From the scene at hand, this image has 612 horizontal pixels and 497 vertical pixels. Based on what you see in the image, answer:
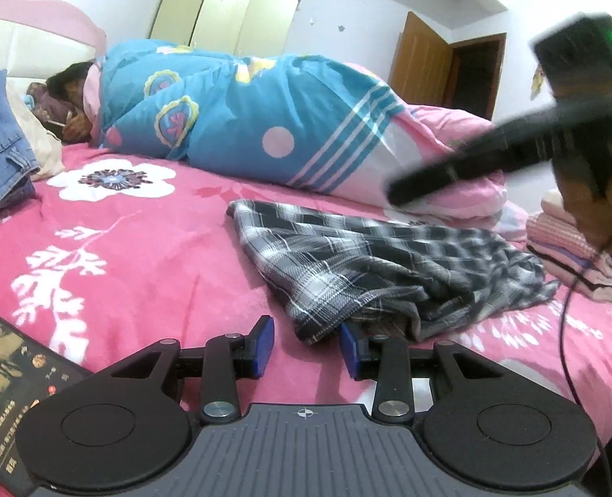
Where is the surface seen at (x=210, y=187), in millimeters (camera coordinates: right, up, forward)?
(-164, 106, 483)

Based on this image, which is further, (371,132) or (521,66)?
(521,66)

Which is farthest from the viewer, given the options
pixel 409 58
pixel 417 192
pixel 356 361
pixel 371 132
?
pixel 409 58

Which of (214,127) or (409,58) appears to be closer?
(214,127)

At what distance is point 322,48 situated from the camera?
220.2 centimetres

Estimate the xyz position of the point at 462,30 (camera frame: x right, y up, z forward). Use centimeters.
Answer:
(160.9, 226.8, 209.4)

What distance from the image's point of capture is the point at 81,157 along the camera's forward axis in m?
0.469

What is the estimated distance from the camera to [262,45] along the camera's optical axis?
5.924 ft

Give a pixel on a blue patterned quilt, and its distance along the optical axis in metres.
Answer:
(234,121), 0.523 metres

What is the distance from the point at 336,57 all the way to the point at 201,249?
2667 mm

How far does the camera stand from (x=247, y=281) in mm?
225

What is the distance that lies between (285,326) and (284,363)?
30mm

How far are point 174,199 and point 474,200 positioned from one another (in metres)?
0.616

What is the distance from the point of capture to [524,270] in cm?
33.9

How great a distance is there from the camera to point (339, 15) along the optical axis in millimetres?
2074

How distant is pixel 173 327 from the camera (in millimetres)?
152

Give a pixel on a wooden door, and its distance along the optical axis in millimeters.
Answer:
(420, 62), 2160 millimeters

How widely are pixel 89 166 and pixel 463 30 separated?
131.28 inches

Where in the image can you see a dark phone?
(14,373)

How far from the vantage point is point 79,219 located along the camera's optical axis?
24.4 centimetres
